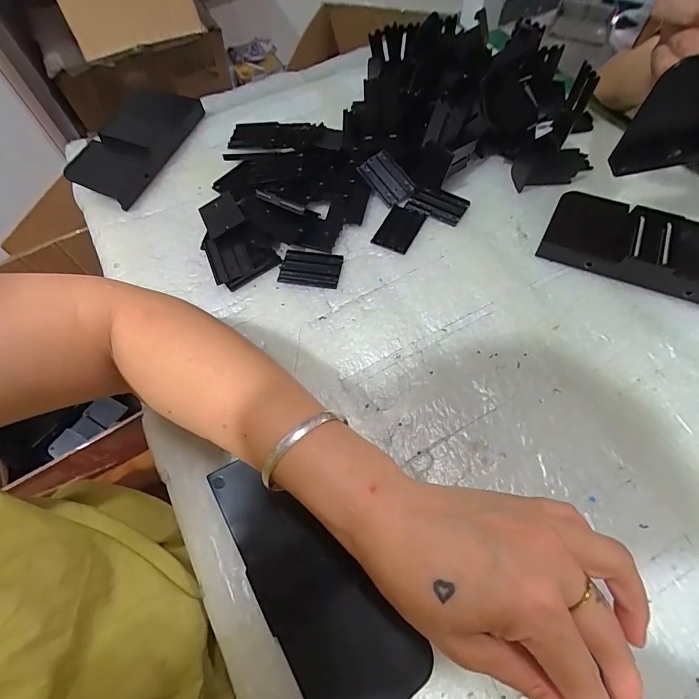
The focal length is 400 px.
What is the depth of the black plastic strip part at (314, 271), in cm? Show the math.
Edges: (280, 264), (340, 272)
Real size: about 5.5 cm
Size in pixels = sqrt((340 - 280)^2 + (272 - 264)^2) = 61 px
Distance = focal length * real size / size in pixels = 400 * 5.5 / 61 = 36.1 cm
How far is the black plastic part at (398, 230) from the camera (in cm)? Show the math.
Edges: (413, 209), (388, 249)
Real size: about 4.5 cm
Size in pixels = sqrt((413 - 388)^2 + (249 - 209)^2) = 47 px
Distance = focal length * real size / size in pixels = 400 * 4.5 / 47 = 38.3 cm
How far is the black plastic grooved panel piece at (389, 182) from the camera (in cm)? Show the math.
Edges: (369, 157), (407, 200)
Real size: about 5.7 cm
Size in pixels = sqrt((407 - 369)^2 + (200 - 157)^2) = 57 px
Distance = focal length * real size / size in pixels = 400 * 5.7 / 57 = 40.0 cm
